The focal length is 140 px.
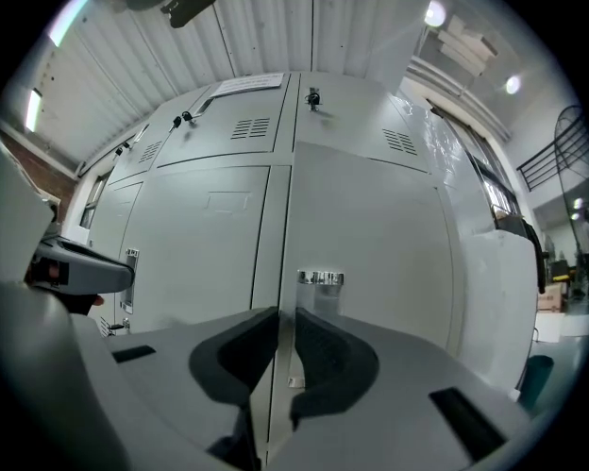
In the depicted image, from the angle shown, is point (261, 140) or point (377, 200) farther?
point (261, 140)

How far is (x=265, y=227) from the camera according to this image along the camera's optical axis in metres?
0.17

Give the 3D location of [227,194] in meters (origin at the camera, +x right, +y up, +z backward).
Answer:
(-0.093, 0.057, -0.184)

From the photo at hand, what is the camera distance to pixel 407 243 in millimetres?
152

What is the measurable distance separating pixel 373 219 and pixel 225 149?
25.6 cm

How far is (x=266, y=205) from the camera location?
179mm

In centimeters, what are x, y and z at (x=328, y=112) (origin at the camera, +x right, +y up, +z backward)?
(7.2, 25.0, -23.4)

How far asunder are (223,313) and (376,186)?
250mm

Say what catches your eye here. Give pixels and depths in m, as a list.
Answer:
- door (369, 240): 0.151 m

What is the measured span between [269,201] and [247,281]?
0.10m

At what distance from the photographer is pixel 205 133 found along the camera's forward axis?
0.750 ft

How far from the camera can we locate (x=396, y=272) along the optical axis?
0.476ft

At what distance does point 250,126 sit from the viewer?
0.23 metres

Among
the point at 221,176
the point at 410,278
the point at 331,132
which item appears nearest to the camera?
the point at 410,278

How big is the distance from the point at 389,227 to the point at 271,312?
16.1 centimetres

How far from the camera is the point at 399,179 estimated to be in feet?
0.60

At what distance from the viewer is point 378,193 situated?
167 mm

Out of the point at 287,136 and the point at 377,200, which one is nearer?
the point at 377,200
